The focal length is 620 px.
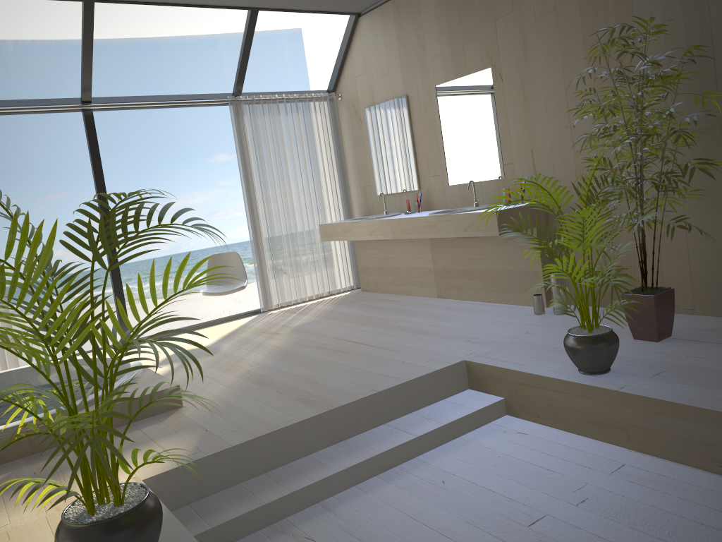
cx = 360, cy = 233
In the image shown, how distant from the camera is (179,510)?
261cm

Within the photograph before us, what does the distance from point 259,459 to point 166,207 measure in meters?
1.38

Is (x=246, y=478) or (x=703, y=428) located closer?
(x=703, y=428)

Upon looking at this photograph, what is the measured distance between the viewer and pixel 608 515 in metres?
2.29

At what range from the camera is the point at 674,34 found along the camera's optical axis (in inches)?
144

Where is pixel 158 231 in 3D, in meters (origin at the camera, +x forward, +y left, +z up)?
(15.48, 5.01, 0.04)

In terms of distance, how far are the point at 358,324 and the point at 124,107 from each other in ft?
9.09

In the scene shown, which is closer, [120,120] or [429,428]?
[429,428]

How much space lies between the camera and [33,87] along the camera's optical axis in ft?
46.7

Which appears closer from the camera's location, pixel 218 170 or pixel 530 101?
pixel 530 101

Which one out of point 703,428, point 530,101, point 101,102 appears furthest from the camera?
point 101,102

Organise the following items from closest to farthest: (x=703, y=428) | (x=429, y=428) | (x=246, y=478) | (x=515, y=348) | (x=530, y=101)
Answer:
1. (x=703, y=428)
2. (x=246, y=478)
3. (x=429, y=428)
4. (x=515, y=348)
5. (x=530, y=101)

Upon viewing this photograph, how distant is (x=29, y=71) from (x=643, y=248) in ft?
47.9

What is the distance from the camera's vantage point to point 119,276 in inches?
212

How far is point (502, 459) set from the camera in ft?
9.37

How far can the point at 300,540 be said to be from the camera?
242cm

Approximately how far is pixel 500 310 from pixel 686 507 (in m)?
2.51

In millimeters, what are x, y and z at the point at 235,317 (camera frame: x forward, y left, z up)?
(5960, 1202, -805)

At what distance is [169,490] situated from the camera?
2609 millimetres

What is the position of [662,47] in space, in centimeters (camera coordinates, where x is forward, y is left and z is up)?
(373, -180, 111)

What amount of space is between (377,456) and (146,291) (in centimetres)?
1359

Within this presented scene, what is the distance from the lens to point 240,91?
6.02 metres

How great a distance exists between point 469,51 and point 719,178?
2.17 m
